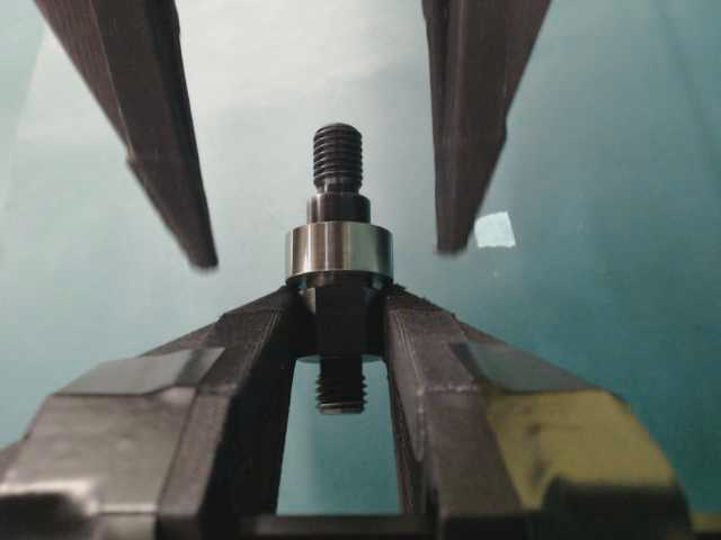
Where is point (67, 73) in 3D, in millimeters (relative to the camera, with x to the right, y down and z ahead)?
(-101, -72, 257)

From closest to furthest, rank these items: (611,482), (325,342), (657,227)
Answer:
(611,482) < (325,342) < (657,227)

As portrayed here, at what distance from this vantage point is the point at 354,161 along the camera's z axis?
160 mm

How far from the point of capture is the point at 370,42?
0.760ft

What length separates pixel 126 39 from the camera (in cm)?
9.7

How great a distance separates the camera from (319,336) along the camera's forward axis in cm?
15.0

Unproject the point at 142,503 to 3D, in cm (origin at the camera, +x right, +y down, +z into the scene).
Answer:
(-1.9, 2.0, 6.4)

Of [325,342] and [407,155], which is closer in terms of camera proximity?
[325,342]

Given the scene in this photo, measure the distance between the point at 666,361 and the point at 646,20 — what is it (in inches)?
3.87

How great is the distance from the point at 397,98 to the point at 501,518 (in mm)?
176

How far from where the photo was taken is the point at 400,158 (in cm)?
21.8

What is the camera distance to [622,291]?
0.193 metres

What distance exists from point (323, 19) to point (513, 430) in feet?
0.639

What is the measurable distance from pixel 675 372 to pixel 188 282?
0.139 meters

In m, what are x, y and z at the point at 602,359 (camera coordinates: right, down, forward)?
(0.064, 0.021, 0.190)

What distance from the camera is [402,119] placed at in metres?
0.221

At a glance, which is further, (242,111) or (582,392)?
(242,111)

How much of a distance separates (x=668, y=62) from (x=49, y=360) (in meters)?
0.202

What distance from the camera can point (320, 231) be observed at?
0.154 m

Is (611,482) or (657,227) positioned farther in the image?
(657,227)

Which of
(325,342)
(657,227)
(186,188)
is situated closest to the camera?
(186,188)

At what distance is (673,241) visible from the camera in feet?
0.635
